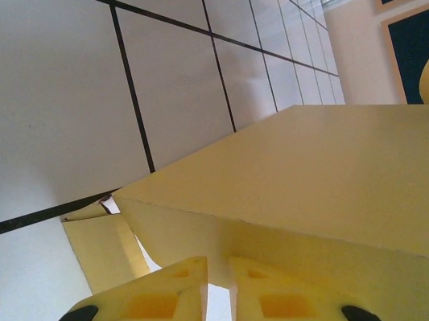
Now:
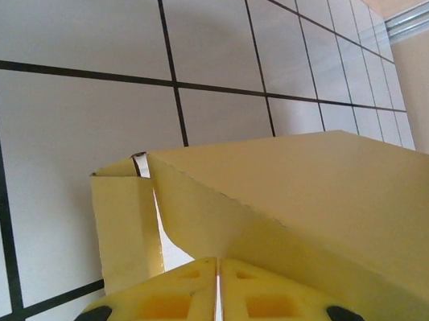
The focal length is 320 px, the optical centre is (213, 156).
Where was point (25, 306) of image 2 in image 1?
out of view
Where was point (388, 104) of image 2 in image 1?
[324, 67]
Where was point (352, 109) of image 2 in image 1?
[294, 67]
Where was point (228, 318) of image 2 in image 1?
on the gripper
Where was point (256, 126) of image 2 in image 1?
[206, 72]
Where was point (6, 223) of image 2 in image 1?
out of view
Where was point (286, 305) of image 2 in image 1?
on the gripper
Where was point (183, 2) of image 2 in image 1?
out of view
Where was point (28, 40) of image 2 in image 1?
out of view
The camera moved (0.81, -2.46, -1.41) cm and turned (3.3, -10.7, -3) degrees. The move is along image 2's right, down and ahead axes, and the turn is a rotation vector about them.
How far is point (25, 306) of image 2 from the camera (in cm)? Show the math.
Match in image 1: out of view, so can't triangulate
Depth by eye ≈ 12.1 cm
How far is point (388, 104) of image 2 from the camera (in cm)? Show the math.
Match in image 1: (324, 67)
Lens distortion: small
Without the rotation = (324, 67) rotated by (-3.3, 10.7, 3) degrees = (399, 88)
Parallax in y = 88 − 104 = -16 px
Pixels from centre = 88 − 156 = -68 px
Depth = (focal length × move down − pixels from centre × move ahead) ÷ parallax = (320 × (-2.46) − (-68) × (-1.41)) ÷ (-16) = (-787.2 − 95.88) ÷ (-16) = -883.08 ÷ (-16) = 55.2 cm
